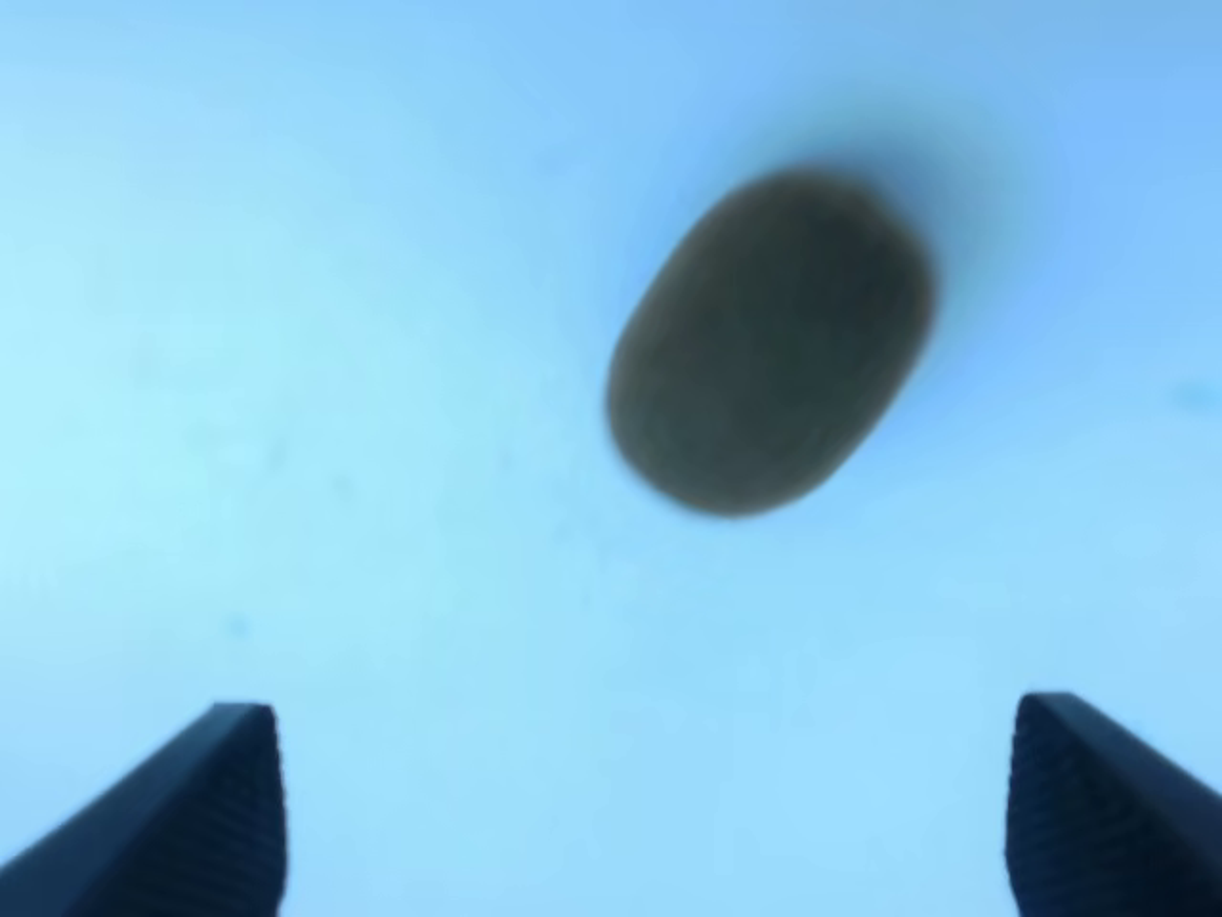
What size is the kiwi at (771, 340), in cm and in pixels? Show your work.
Physical span ≈ 7.9 cm
Edges: (669, 495), (872, 190)
Apparent span = √((872 − 669)² + (495 − 190)²) = 366 px
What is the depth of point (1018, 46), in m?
0.23
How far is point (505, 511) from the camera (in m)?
0.28
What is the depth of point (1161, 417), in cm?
24.9
